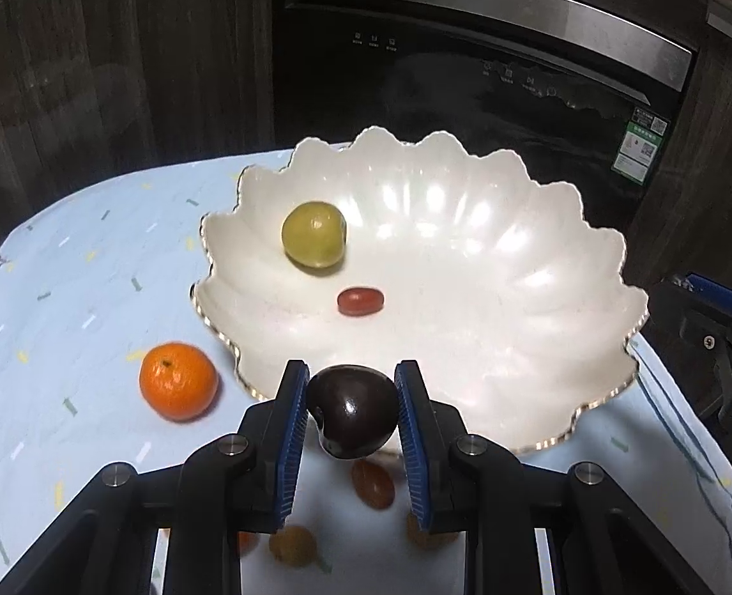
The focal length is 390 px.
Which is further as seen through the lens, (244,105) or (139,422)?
(244,105)

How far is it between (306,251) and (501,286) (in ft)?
0.489

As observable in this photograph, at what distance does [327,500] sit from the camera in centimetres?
18.5

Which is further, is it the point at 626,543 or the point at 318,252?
the point at 318,252

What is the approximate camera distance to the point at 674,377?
0.461m

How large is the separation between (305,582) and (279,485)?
13.2 centimetres

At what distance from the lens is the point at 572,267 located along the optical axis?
0.880 feet

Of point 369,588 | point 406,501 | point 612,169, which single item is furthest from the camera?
point 612,169

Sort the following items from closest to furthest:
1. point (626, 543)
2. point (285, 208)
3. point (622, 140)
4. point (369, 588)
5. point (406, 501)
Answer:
1. point (626, 543)
2. point (369, 588)
3. point (406, 501)
4. point (285, 208)
5. point (622, 140)

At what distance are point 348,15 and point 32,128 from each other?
0.454m

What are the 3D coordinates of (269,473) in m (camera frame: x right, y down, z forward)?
(-0.019, 0.036, 0.072)

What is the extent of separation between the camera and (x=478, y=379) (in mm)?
232

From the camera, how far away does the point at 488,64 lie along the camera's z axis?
1.279ft

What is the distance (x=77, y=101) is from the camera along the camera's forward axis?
358 mm

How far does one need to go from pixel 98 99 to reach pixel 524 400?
1.912 ft

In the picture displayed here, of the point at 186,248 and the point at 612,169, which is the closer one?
the point at 186,248

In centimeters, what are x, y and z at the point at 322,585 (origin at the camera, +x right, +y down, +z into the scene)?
(-1.9, 14.1, 15.3)

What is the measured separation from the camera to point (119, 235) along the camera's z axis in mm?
306

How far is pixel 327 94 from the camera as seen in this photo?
55.0 centimetres

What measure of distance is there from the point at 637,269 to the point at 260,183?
1.528 feet

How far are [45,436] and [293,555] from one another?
172mm

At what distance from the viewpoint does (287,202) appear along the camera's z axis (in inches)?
11.45

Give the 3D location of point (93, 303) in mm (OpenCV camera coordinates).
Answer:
(-211, 8, 250)
